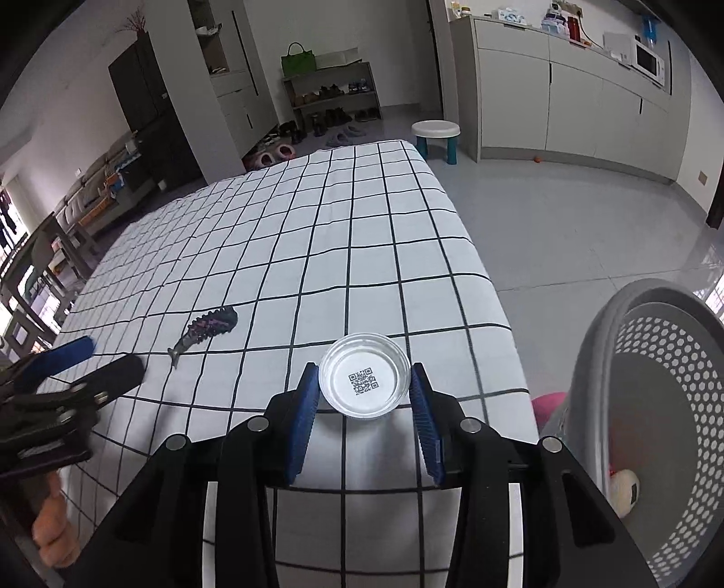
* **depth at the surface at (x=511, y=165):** 121.4 cm.
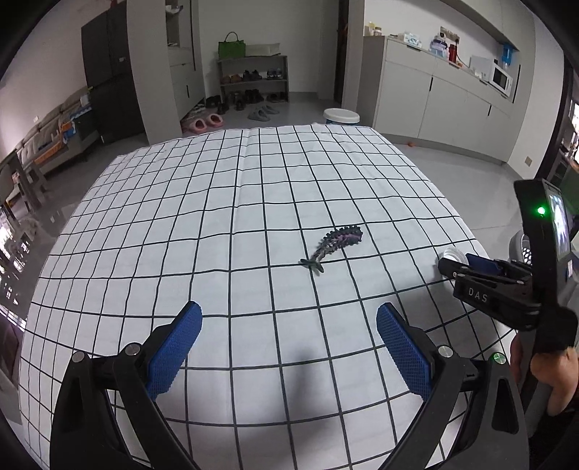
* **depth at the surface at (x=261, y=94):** 227.1 cm.
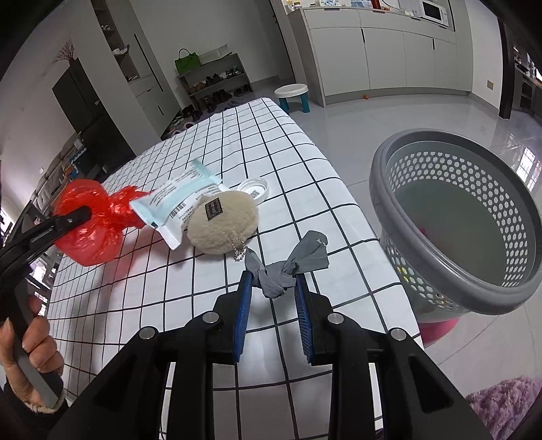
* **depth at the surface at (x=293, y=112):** 143.3 cm.
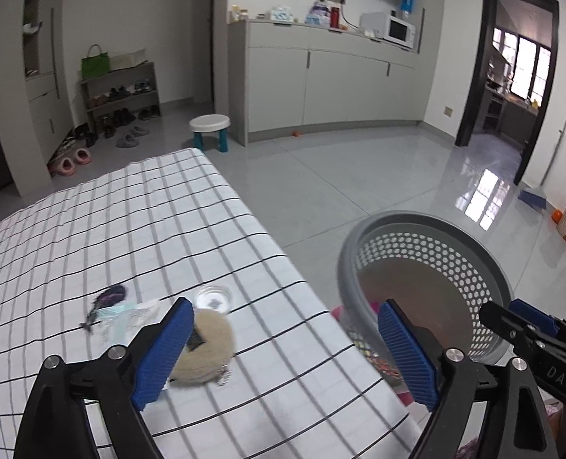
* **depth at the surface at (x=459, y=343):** 30.8 cm.
